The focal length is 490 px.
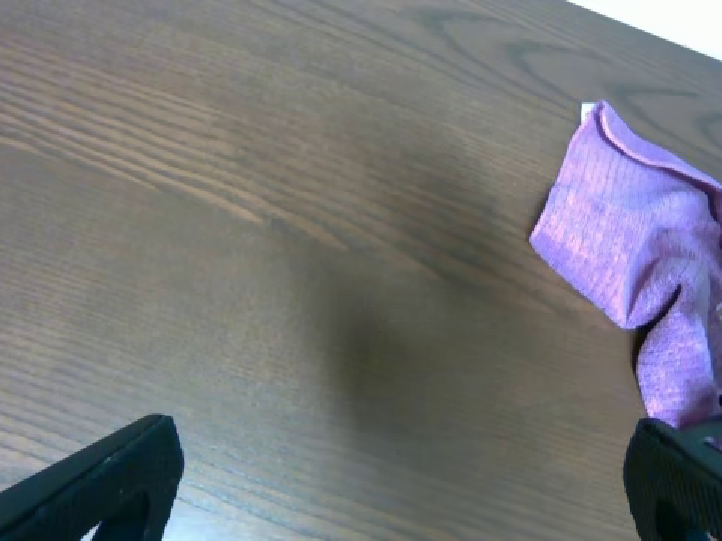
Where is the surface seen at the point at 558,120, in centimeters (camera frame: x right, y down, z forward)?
(17.8, -13.5, 42.5)

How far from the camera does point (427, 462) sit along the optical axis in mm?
305

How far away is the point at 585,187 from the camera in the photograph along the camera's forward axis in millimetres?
395

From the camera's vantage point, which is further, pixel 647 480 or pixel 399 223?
pixel 399 223

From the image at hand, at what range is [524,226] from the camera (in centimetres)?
37.9

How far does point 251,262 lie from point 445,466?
0.18m

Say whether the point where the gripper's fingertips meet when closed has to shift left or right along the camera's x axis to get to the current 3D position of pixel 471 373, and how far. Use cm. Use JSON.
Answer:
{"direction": "right", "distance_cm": 7.0}

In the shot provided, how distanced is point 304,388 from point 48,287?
16.7 centimetres

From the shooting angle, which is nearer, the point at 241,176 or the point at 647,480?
the point at 647,480

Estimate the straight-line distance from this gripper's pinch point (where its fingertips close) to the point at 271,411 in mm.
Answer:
223

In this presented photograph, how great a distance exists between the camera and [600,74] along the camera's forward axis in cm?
45.5

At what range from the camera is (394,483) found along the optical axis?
0.978 feet

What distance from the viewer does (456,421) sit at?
31.7cm

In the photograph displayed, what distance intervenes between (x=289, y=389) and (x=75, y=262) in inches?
6.16

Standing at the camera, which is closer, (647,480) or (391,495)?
(647,480)

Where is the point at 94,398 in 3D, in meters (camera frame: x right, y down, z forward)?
(-0.153, 0.074, 0.293)

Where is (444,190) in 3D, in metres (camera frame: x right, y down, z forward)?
(0.066, -0.063, 0.380)

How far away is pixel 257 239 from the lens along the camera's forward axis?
0.34 metres

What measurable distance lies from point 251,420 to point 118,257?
0.14 meters

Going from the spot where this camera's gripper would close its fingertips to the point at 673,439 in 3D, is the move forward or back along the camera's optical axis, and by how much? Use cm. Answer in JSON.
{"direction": "back", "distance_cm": 1.7}

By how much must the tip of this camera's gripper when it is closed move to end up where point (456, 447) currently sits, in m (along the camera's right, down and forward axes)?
(0.055, 0.080, 0.216)

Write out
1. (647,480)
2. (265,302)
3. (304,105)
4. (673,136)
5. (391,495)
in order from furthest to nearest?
1. (673,136)
2. (304,105)
3. (265,302)
4. (391,495)
5. (647,480)

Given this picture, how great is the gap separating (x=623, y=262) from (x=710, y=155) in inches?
7.17

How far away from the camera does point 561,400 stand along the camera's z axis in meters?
0.33

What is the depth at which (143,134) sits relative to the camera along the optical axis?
35.9 cm

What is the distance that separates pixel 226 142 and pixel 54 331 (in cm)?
16.8

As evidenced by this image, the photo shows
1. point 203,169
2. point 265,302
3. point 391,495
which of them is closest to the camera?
point 391,495
